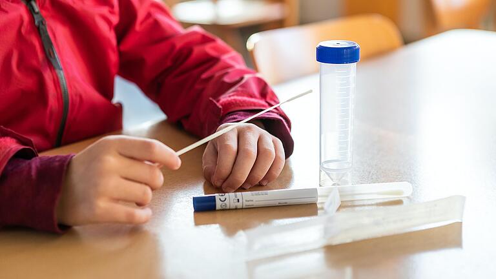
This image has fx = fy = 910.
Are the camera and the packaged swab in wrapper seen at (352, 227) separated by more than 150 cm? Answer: No
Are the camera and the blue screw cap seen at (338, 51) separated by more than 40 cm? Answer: Yes
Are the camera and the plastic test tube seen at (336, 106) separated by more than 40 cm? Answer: Yes
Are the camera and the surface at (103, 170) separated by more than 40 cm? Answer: Yes
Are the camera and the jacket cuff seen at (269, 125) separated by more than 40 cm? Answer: Yes
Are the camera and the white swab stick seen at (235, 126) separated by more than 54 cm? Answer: Yes
